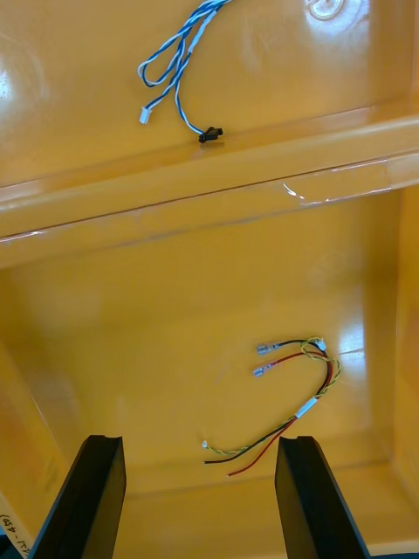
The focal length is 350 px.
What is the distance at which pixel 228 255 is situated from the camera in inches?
9.36

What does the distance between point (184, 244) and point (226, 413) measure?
155 mm

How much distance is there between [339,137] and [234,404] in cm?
22.3

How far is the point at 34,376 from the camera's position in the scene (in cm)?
27.9

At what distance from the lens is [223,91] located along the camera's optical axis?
19.7 centimetres

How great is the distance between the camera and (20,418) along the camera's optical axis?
273 millimetres

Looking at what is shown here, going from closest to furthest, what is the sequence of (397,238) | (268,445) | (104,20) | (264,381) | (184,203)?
(184,203) < (104,20) < (397,238) < (264,381) < (268,445)

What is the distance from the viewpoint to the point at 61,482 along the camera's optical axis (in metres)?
0.306

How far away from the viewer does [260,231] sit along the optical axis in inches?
9.11

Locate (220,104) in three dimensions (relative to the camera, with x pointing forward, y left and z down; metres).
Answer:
(0.200, -0.011, -0.102)

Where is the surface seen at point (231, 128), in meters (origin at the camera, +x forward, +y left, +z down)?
(0.205, -0.018, -0.090)

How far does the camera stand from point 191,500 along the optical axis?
12.91 inches

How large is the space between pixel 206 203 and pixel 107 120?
0.306 feet

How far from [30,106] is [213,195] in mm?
129

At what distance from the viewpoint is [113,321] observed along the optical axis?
0.258 m

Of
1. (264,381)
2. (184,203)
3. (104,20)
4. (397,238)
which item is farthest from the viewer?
(264,381)

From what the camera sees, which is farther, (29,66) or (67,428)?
(67,428)

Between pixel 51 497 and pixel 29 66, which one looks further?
pixel 51 497

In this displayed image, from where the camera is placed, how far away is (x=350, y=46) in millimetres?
189

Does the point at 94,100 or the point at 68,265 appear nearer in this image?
the point at 94,100

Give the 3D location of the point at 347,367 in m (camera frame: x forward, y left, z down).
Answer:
(0.278, -0.118, 0.071)

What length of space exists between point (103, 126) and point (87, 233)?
0.261 ft

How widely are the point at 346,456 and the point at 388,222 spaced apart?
0.224m
